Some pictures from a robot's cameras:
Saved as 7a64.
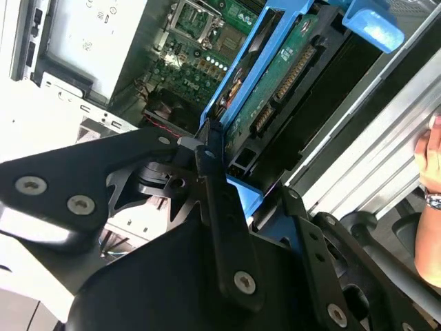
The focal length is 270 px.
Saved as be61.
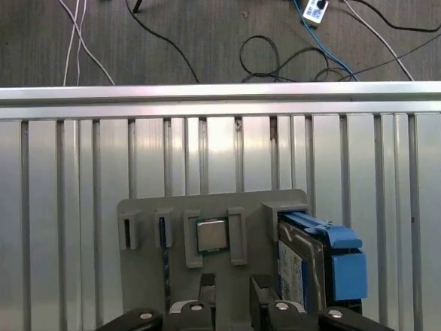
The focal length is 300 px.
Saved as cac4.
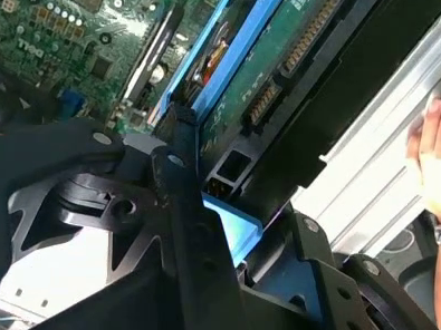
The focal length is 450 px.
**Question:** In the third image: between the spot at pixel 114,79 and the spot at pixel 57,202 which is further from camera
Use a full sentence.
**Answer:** Between the spot at pixel 114,79 and the spot at pixel 57,202, the object deeper in the scene is the spot at pixel 114,79.

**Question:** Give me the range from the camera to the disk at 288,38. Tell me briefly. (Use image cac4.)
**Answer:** The disk at 288,38 is at a depth of 11.9 centimeters.

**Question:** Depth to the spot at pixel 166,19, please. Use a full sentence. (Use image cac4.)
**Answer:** Looking through the camera, the spot at pixel 166,19 is about 35.1 centimeters away.

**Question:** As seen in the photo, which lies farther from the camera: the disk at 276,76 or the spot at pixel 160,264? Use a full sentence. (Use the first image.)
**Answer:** Ranking the disk at 276,76 and the spot at pixel 160,264 by depth, the farther comes out as the disk at 276,76.

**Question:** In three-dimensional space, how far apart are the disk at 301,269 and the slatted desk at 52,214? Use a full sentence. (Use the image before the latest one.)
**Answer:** The 3D distance between the disk at 301,269 and the slatted desk at 52,214 comes to 27.0 centimeters.

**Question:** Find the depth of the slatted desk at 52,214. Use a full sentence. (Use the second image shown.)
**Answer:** Measured from the camera, the slatted desk at 52,214 is 32.6 centimeters away.

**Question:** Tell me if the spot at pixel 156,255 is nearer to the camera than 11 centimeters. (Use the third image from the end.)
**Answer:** Yes.

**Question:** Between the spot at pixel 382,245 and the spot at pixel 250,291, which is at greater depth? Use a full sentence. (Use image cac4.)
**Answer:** Of the spot at pixel 382,245 and the spot at pixel 250,291, the more remote from the camera is the spot at pixel 382,245.

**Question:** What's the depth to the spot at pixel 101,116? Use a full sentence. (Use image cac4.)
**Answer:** The distance from the camera to the spot at pixel 101,116 is 46.0 centimeters.

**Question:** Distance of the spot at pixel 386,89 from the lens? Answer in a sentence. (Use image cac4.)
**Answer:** The distance from the camera to the spot at pixel 386,89 comes out to 47.2 centimeters.

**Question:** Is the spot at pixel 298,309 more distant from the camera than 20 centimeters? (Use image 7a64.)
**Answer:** No.

